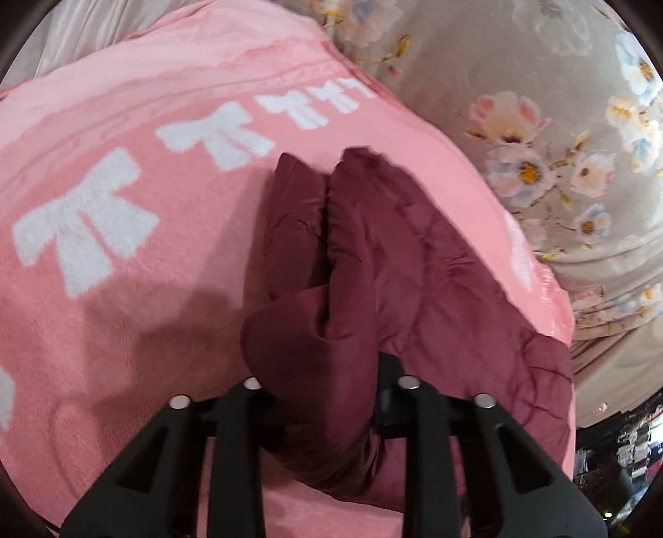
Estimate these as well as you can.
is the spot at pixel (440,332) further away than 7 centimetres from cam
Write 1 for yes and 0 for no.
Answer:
1
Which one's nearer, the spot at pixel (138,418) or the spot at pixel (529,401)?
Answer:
The spot at pixel (138,418)
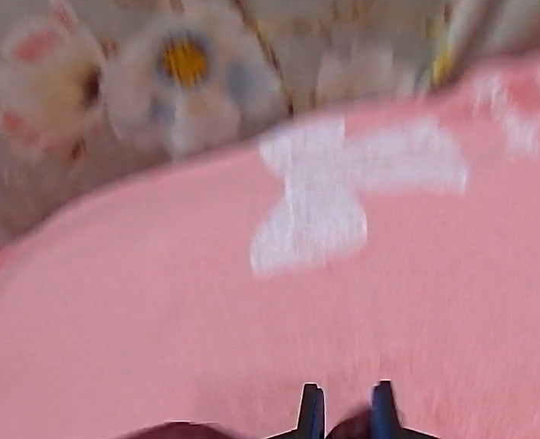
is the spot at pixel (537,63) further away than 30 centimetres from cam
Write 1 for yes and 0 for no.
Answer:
1
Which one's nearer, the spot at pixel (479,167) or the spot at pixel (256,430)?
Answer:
The spot at pixel (256,430)
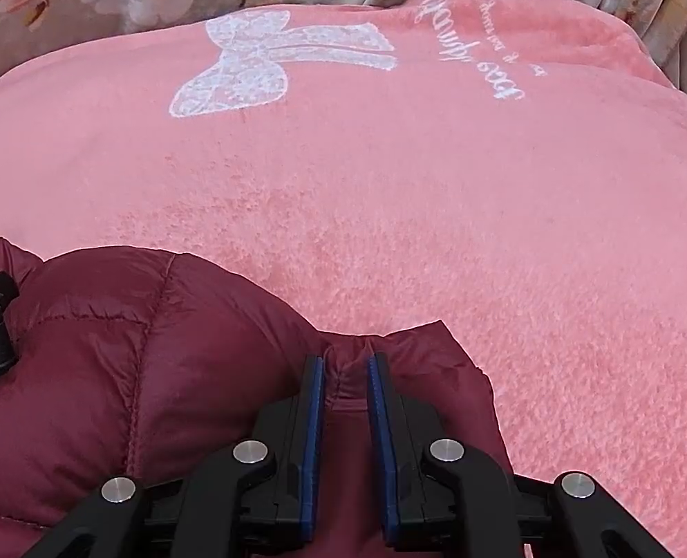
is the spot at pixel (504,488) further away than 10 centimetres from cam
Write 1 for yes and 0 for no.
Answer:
0
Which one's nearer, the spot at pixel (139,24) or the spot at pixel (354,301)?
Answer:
The spot at pixel (354,301)
